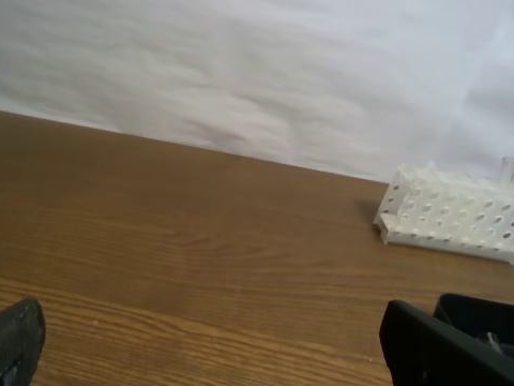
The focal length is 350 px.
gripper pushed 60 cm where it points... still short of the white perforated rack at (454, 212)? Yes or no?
No.
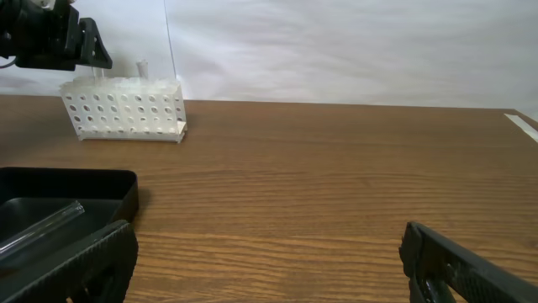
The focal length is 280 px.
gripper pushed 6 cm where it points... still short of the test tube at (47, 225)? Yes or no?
Yes.
